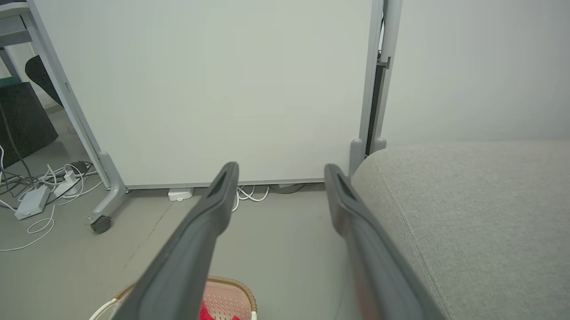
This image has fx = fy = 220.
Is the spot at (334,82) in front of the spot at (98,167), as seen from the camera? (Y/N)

Y.

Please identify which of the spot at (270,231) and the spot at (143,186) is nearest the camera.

The spot at (270,231).

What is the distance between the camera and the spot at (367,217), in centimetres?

7.3 cm.

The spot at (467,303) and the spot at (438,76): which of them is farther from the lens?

The spot at (438,76).

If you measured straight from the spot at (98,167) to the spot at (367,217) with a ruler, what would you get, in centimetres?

124.3 cm.

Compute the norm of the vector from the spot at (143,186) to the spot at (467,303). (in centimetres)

103.7 cm.

